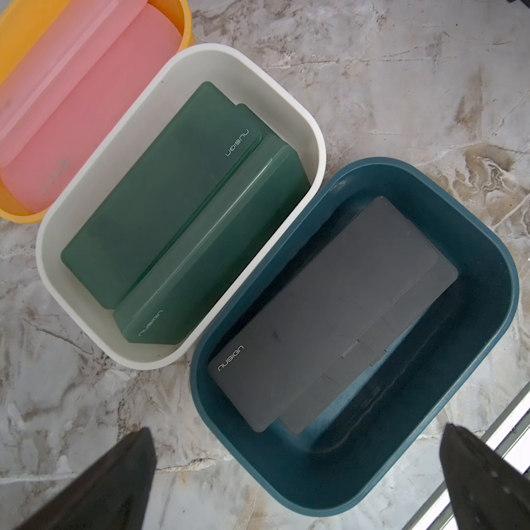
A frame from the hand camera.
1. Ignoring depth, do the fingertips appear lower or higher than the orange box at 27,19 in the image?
Lower.
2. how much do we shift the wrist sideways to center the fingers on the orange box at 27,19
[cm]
25.5 cm left.
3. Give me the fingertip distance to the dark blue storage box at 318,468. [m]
0.197 m.
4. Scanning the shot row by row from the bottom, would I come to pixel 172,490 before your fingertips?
Yes.
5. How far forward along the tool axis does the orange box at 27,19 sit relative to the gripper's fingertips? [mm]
292 mm.
